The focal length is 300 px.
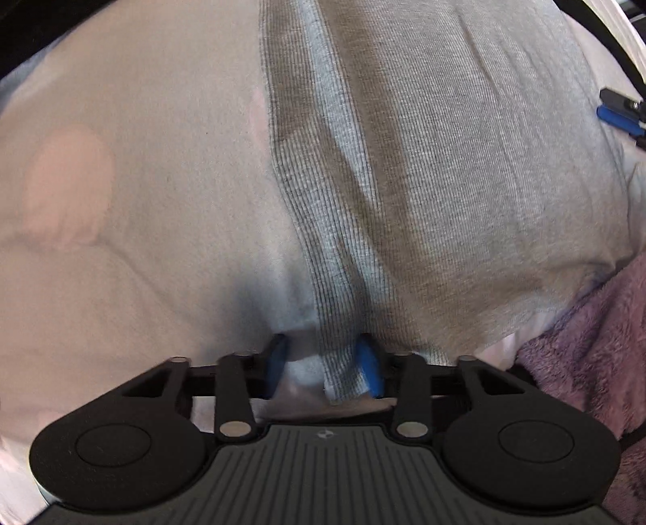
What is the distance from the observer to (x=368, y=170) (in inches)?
5.66

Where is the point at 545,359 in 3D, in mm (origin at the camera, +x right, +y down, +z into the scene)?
(177, 71, 183)

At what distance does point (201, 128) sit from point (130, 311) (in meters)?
0.102

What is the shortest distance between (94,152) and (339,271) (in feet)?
0.499

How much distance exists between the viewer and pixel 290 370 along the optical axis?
5.99 inches

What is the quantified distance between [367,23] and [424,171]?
4.18 inches

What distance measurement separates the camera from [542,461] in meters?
0.040

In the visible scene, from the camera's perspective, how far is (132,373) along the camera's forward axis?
136mm

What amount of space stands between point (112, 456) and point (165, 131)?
147mm

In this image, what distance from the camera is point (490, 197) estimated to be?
16.5cm

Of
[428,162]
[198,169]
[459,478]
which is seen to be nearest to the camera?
[459,478]

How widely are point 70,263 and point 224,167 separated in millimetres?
105

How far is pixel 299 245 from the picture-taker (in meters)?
0.147

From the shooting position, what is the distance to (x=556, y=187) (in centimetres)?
17.8

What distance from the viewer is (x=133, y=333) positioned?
0.444 ft

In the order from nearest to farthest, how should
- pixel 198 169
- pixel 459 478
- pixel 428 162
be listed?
1. pixel 459 478
2. pixel 198 169
3. pixel 428 162

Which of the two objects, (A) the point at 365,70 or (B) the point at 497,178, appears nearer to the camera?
(A) the point at 365,70

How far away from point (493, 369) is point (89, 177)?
0.206 meters

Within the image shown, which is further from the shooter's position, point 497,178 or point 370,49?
point 497,178

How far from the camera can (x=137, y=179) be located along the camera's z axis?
13.0 cm

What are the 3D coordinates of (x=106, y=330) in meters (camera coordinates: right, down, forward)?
(-0.119, 0.033, 0.132)

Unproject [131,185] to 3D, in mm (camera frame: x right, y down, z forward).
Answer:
(-100, -44, 129)

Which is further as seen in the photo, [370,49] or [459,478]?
[370,49]
